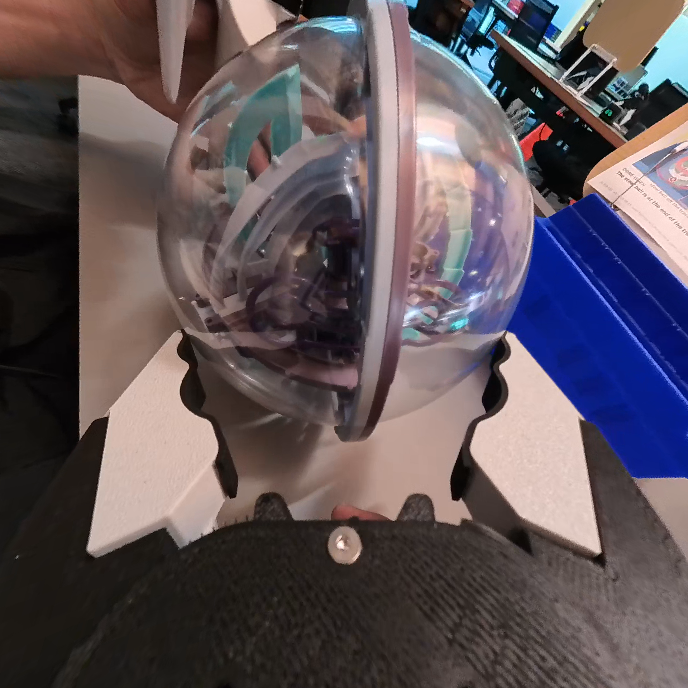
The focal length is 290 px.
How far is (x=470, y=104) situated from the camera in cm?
8.2

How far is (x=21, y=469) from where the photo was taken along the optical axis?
0.177 metres

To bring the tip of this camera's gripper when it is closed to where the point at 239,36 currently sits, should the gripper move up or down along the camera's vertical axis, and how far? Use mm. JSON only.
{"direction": "up", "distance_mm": 129}

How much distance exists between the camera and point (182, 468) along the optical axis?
0.215 ft

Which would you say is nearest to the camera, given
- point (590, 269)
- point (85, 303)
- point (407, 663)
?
point (407, 663)

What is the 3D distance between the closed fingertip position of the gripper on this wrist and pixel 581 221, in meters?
0.400

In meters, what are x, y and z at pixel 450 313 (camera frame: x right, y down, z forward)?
(0.031, -0.009, 0.085)

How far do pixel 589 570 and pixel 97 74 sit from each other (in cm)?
31.9

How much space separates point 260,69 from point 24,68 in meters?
0.209

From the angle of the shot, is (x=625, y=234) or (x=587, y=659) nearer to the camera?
(x=587, y=659)

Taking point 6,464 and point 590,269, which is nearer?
point 6,464

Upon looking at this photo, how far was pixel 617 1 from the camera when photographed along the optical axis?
1.270 m

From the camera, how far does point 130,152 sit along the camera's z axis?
23.6cm

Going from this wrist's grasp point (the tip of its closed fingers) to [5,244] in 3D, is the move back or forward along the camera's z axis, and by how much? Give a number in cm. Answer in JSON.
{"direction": "forward", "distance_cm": 7.9}

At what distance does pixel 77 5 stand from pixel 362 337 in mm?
236

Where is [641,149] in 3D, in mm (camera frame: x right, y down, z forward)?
(364, -238, 353)

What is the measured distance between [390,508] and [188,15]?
26.3cm

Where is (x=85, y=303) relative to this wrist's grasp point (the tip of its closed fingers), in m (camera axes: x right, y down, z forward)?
(-0.149, -0.009, 0.014)

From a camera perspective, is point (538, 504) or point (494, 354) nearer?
point (538, 504)

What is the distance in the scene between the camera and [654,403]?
0.183 m

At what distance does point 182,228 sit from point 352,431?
0.084 meters

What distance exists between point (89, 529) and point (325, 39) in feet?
0.422

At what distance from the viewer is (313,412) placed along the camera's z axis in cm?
9.7

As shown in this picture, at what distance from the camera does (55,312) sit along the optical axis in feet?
0.827

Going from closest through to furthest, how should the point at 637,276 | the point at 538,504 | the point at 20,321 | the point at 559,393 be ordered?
1. the point at 538,504
2. the point at 559,393
3. the point at 20,321
4. the point at 637,276

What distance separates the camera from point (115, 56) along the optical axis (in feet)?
0.534

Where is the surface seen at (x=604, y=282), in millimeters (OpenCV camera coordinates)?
(319, -75, 353)
